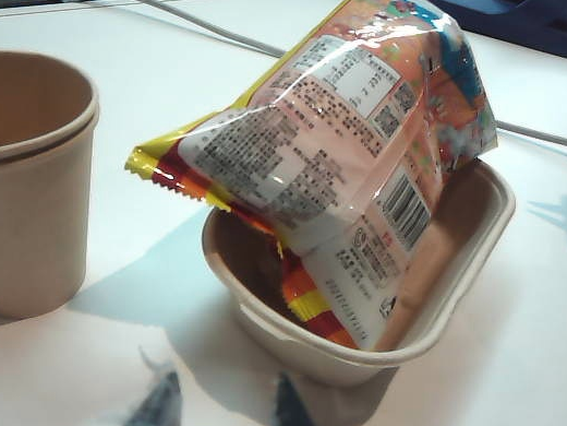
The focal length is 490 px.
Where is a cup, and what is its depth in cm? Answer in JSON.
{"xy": [7, 122], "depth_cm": 22.2}
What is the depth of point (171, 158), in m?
0.192
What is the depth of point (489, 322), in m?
0.268
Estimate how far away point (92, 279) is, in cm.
24.9
